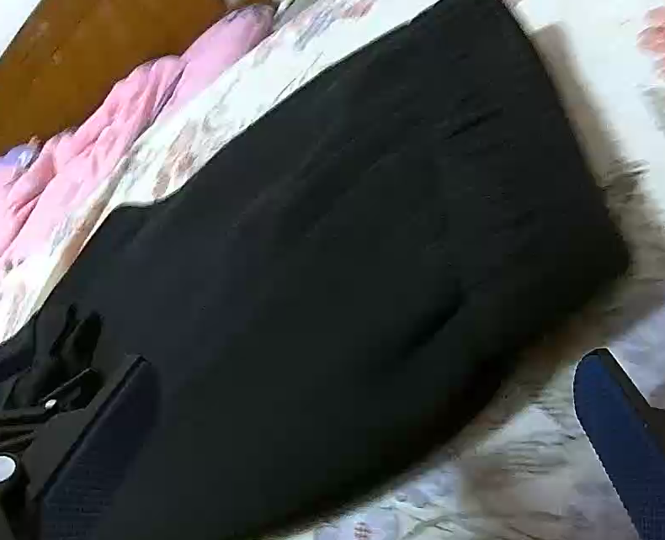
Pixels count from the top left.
From the viewpoint of this photo, the surface at (568, 18) is 230 millimeters away.
As for the pants at (368, 208) and the surface at (367, 98), the farther away is the surface at (367, 98).
As the crow flies, the surface at (113, 68) to the pants at (368, 208) is 1941 millimeters.
The depth of the surface at (13, 135) is 2033 millimeters.
Between the surface at (113, 68) and the surface at (374, 166), the greater distance from the camera belongs to the surface at (113, 68).
Out of the surface at (284, 531) and the surface at (587, 442), the one further from the camera is the surface at (284, 531).
